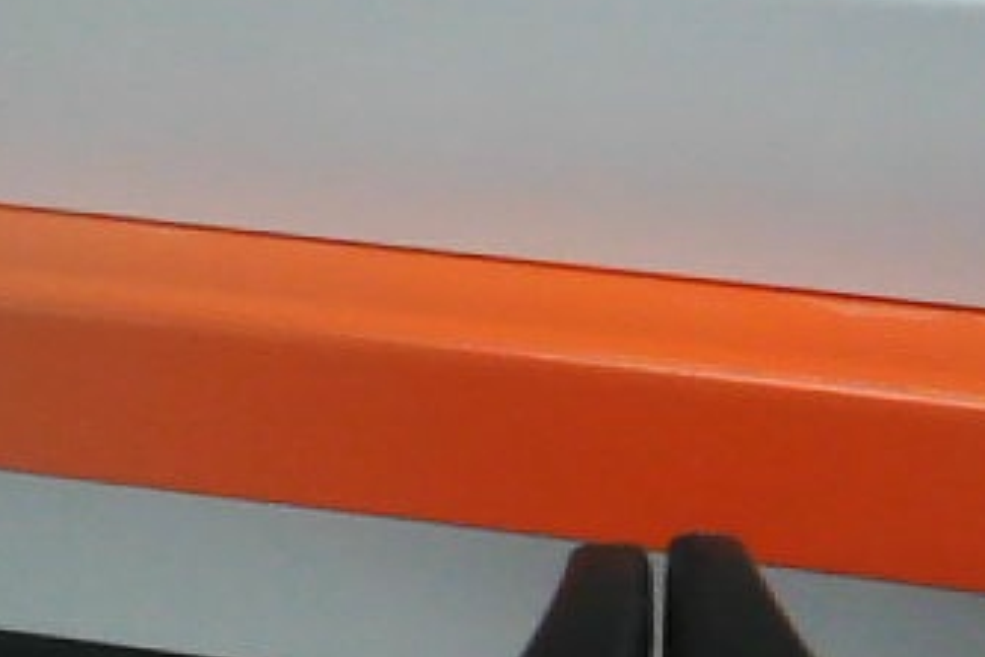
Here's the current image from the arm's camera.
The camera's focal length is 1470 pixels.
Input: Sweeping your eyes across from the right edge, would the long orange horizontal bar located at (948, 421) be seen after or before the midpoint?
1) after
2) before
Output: 2
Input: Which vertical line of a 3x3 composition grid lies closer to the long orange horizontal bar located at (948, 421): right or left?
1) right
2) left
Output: 1
